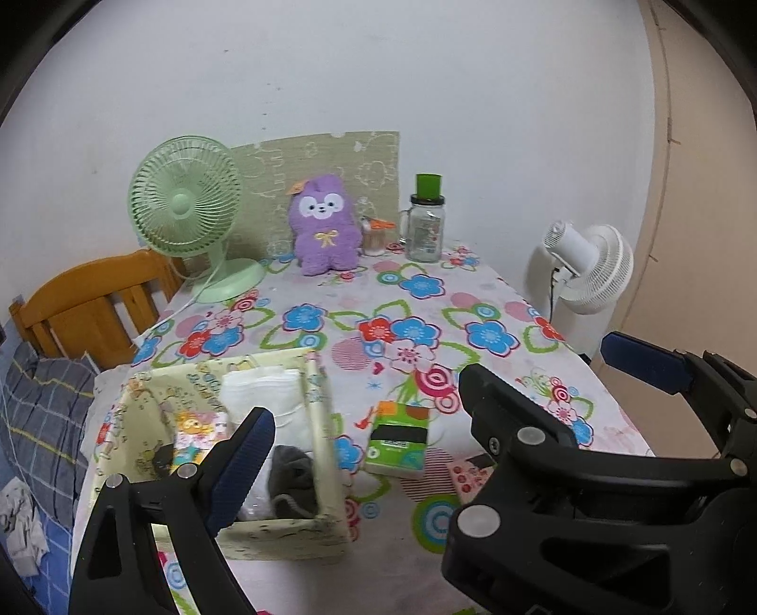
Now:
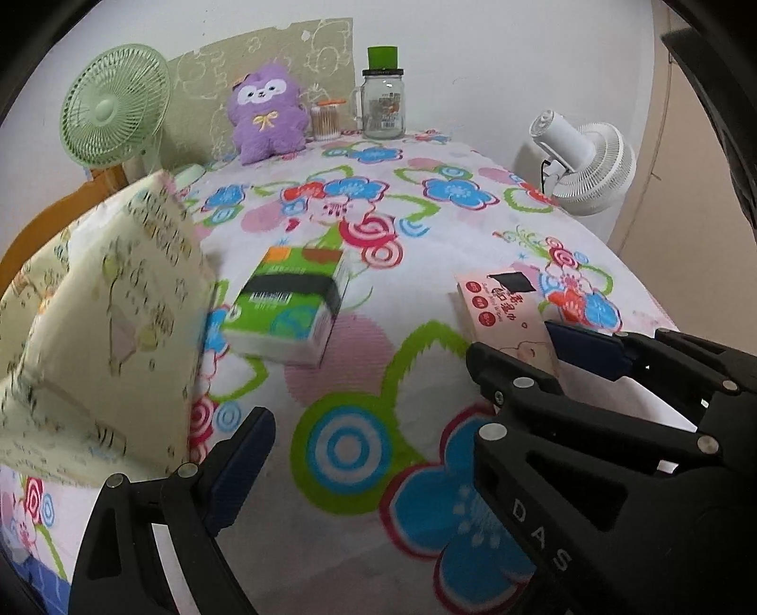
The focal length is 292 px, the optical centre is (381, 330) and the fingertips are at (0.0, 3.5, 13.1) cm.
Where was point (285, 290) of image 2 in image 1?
[403, 440]
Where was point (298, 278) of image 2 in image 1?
[407, 430]
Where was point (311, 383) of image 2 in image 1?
[418, 489]
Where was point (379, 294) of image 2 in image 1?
[449, 434]
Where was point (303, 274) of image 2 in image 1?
[410, 427]
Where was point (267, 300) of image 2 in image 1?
[393, 445]
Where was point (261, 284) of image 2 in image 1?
[385, 433]
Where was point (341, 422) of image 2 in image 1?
[437, 509]
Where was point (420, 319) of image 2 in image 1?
[476, 451]
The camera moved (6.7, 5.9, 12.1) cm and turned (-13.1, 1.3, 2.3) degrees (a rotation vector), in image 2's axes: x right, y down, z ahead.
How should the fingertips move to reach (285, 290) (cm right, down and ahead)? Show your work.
Same point in image 1: (403, 440)
Lens distortion: small
With the camera's turn undone = (403, 440) rotated by (13.1, -1.3, -2.3) degrees = (398, 368)
Parallax in x = 398 - 285 = 113 px
Pixels from centre = 398 - 381 = 17 px
Depth = (focal length × move right - pixels from centre × move ahead) / parallax = (292 × 6.7 - 17 × 12.1) / 113 = (1956.4 - 205.7) / 113 = 1750.7 / 113 = 15.5 cm
Right of the camera ≈ -5.3 cm
Down from the camera ≈ -2.2 cm
Offset = (right, down, depth) - fingertips = (-5.3, -2.2, 15.5) - (0.0, 3.5, 13.1) = (-5.3, -5.7, 2.4) cm
Between the fingers? no
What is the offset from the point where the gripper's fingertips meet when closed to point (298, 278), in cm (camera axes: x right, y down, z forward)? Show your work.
Same point in image 1: (407, 430)
Lens distortion: small
With the camera's turn undone = (407, 430) rotated by (13.1, -1.3, -2.3) degrees = (402, 359)
Parallax in x = 402 - 298 = 104 px
Pixels from centre = 402 - 381 = 21 px
Depth = (focal length × move right - pixels from centre × move ahead) / parallax = (292 × 6.7 - 21 × 12.1) / 104 = (1956.4 - 254.1) / 104 = 1702.3 / 104 = 16.4 cm
Right of the camera ≈ -4.9 cm
Down from the camera ≈ -3.1 cm
Offset = (right, down, depth) - fingertips = (-4.9, -3.1, 16.4) - (0.0, 3.5, 13.1) = (-4.9, -6.6, 3.3) cm
Between the fingers? no
